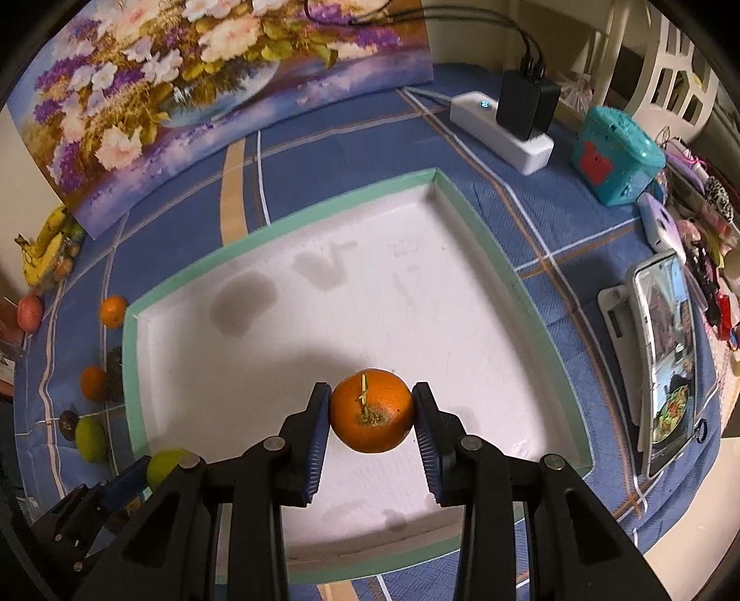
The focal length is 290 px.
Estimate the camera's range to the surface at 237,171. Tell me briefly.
From the viewpoint of this photo, the surface at 237,171 is 0.256 meters away.
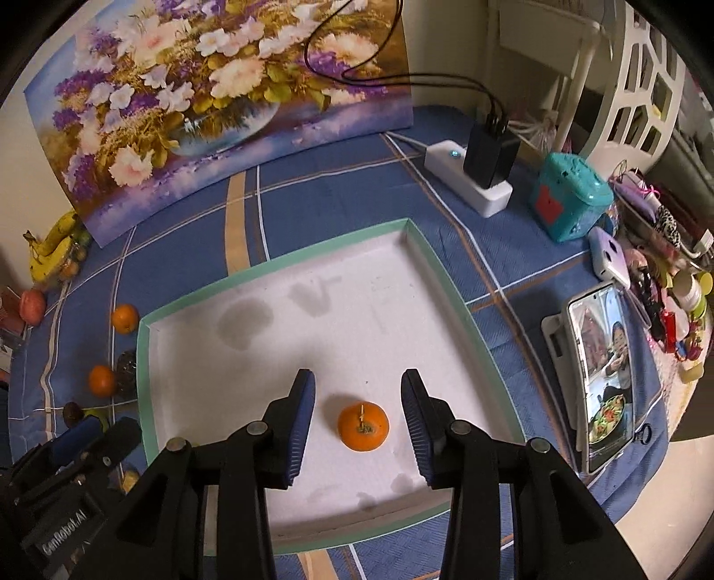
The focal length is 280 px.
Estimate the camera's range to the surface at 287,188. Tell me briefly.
From the viewpoint of this photo, the surface at 287,188 is 0.309 meters away.
